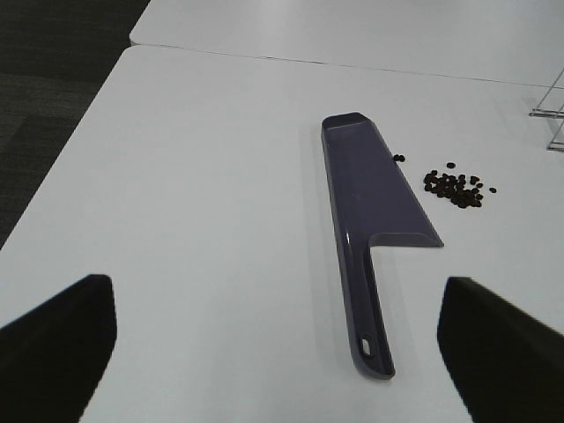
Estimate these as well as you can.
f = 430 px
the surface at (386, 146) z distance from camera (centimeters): 52.4
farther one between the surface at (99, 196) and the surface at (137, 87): surface at (137, 87)
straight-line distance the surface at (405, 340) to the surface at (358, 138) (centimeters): 24.9
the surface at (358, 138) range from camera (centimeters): 52.8
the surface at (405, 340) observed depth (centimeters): 36.7
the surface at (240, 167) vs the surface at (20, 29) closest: surface at (240, 167)
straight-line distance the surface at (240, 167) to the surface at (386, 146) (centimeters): 17.9
